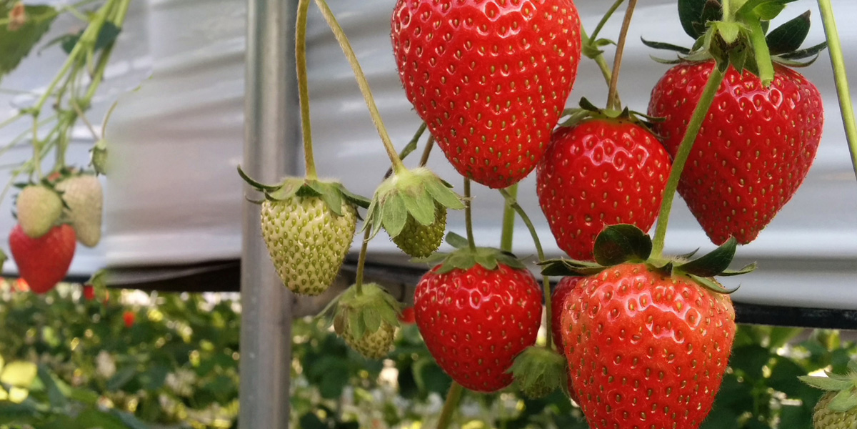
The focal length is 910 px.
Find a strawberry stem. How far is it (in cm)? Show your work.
Location: (685, 154)
Edge pixels: (652, 254), (724, 3)
Apparent span = sqrt((724 - 652)^2 + (254 - 3)^2) = 261 px
Real span: about 5.1 cm
Distance from the camera = focal length * real span / apparent span = 910 * 5.1 / 261 = 17.8 cm
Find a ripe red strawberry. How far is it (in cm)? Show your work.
Location: (740, 144)
Edge pixels: (731, 67), (751, 240)
Apparent span = sqrt((751 - 731)^2 + (240 - 67)^2) = 174 px
Real span: about 4.0 cm
Distance from the camera = focal length * real span / apparent span = 910 * 4.0 / 174 = 20.9 cm
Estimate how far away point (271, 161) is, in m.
0.31
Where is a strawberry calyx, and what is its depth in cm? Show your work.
Location: (640, 253)
Edge pixels: (539, 263), (755, 267)
Apparent span = sqrt((755 - 539)^2 + (267 - 263)^2) = 216 px
Real span: about 4.3 cm
Distance from the camera = focal length * real span / apparent span = 910 * 4.3 / 216 = 18.1 cm
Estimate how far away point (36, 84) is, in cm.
53.7
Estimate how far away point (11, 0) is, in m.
0.51
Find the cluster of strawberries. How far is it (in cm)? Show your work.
Location: (55, 226)
Edge pixels: (26, 282), (81, 172)
Apparent span = sqrt((81 - 26)^2 + (282 - 172)^2) = 123 px
Real span: about 6.6 cm
Distance from the camera = focal length * real span / apparent span = 910 * 6.6 / 123 = 48.8 cm
